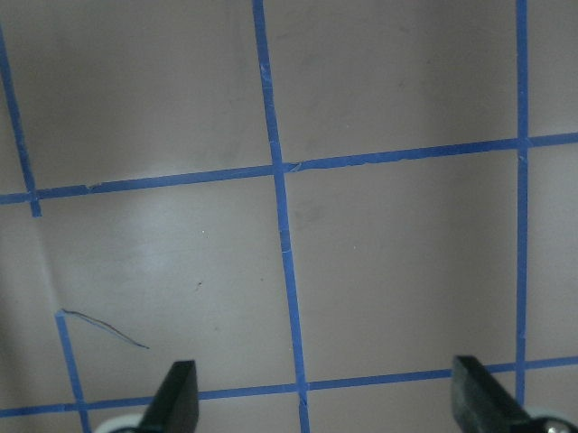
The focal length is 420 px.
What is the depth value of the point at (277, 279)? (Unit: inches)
about 17.2 inches
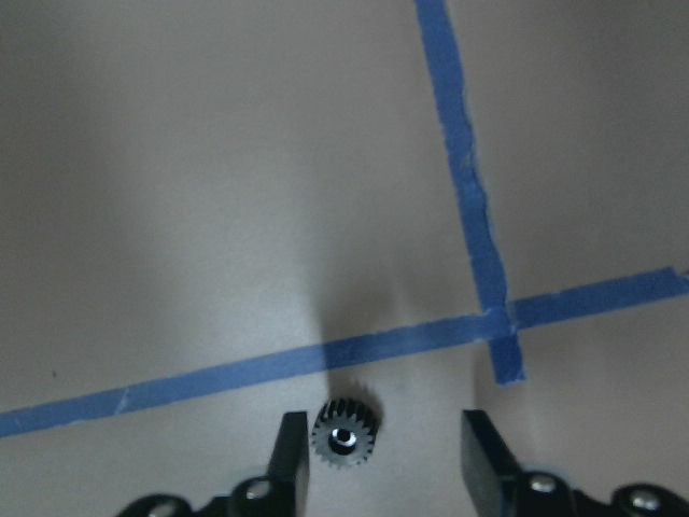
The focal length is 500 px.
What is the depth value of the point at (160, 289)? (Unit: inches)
about 7.1 inches
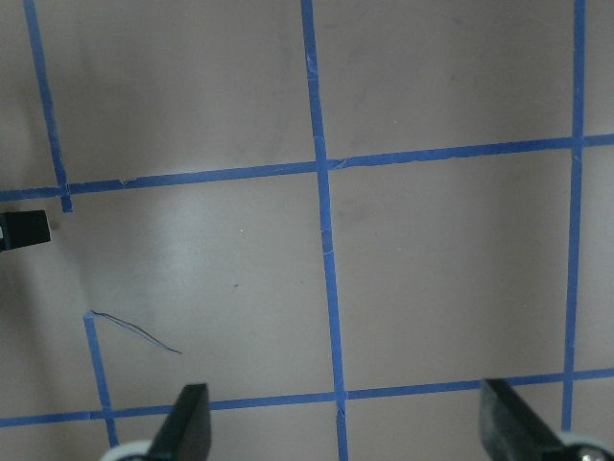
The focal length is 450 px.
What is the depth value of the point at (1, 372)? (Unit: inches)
about 18.3 inches
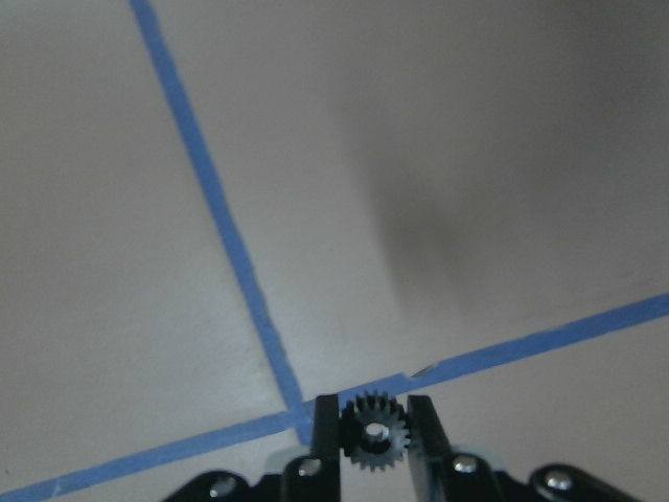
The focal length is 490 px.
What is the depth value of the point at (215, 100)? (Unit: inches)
about 8.7 inches
